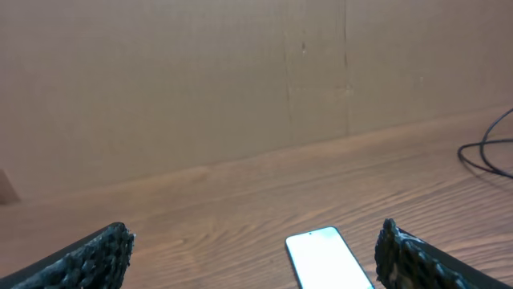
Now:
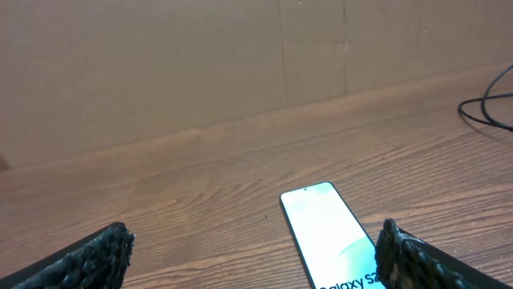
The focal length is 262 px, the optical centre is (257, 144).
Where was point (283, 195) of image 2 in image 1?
[288, 239]
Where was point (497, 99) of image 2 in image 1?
[496, 144]
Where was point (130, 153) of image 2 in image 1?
[138, 189]
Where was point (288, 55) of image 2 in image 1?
[293, 98]
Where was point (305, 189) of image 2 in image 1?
[310, 233]
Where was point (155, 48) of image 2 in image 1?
[168, 91]
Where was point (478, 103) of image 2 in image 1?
[477, 147]
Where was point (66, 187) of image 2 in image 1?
[74, 223]
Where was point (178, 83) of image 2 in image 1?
[188, 123]
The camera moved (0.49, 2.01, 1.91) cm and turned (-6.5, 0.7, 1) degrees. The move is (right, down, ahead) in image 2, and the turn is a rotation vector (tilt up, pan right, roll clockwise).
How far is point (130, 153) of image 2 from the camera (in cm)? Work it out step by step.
In image 1: (138, 189)
Lens distortion: small
Corrected for the turn = (138, 189) rotated by (6.5, -0.7, -1) degrees = (136, 161)
Disparity in y = 161 - 153 = 8 px, too small to triangulate
Depth ≈ 56.4 cm
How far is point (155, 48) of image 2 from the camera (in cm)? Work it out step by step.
In image 1: (168, 91)
Lens distortion: small
Corrected for the turn = (168, 91) rotated by (6.5, -0.7, -1) degrees = (160, 61)
Disparity in y = 61 - 48 = 13 px
Pixels from centre = 61 - 144 = -83 px
Depth = (focal length · move down - pixels from centre · move ahead) / disparity = (262 · 2.01 - (-83) · 1.91) / 13 = (526.62 - (-158.53)) / 13 = 685.15 / 13 = 52.7 cm
